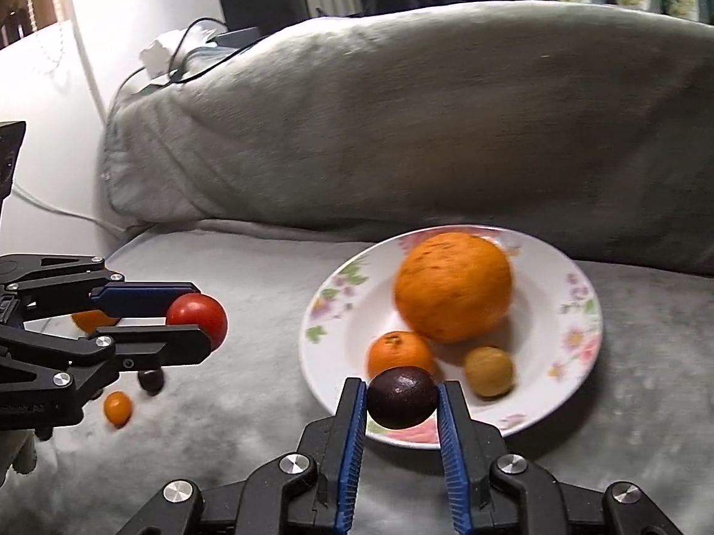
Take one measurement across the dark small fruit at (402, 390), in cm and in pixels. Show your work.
True size ~ 2.0 cm
Edge pixels: (402, 367), (402, 428)
Apparent size = 428 - 367 = 61 px
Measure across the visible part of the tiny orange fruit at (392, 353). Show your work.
True size ~ 3.4 cm
Edge pixels: (367, 355), (431, 352)
Apparent size = sqrt((431 - 367)**2 + (355 - 352)**2) = 64 px
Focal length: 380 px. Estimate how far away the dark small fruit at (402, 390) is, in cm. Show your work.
Depth = focal length * true size / apparent size = 380 * 2.0 / 61 = 12.5 cm
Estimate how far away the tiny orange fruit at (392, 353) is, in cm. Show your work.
Depth = focal length * true size / apparent size = 380 * 3.4 / 64 = 20.2 cm
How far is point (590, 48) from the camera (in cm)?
17.9
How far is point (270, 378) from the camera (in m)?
0.246
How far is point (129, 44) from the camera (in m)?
0.397
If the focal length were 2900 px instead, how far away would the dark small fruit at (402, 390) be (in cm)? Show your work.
Depth = focal length * true size / apparent size = 2900 * 2.0 / 61 = 95.1 cm
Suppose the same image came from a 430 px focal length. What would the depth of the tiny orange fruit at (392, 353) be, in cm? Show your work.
Depth = focal length * true size / apparent size = 430 * 3.4 / 64 = 22.8 cm
